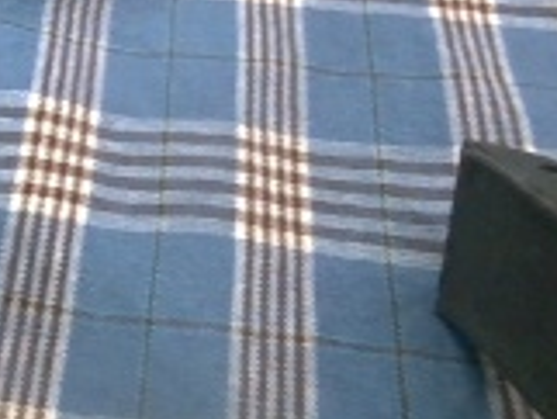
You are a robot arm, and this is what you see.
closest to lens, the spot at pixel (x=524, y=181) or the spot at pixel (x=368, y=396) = The spot at pixel (x=524, y=181).
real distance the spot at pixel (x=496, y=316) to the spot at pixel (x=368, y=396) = 29 millimetres.
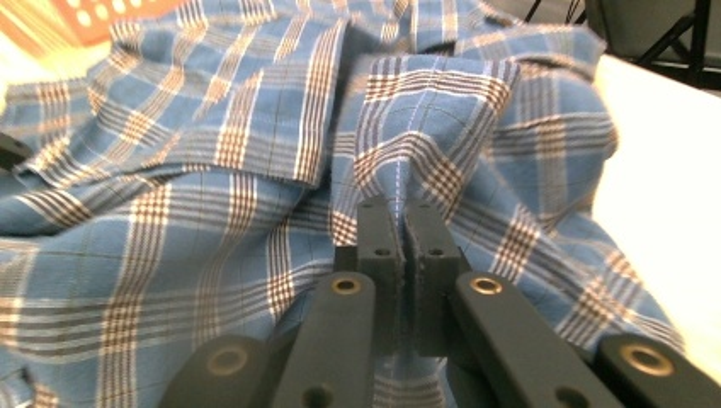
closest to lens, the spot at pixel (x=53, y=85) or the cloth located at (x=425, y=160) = The cloth located at (x=425, y=160).
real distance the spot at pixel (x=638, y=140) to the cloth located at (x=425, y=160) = 232 millimetres.
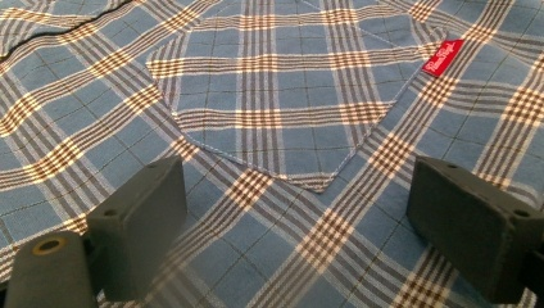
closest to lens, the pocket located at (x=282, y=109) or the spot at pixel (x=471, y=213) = The spot at pixel (x=471, y=213).
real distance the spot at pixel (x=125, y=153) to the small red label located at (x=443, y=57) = 210 millimetres.
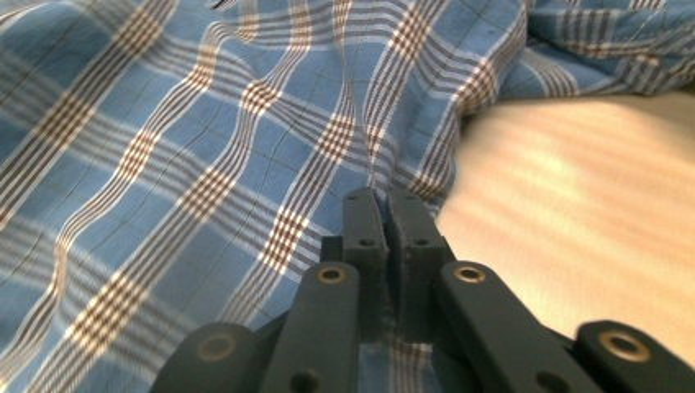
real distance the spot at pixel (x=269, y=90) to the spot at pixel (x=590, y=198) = 166 millimetres.
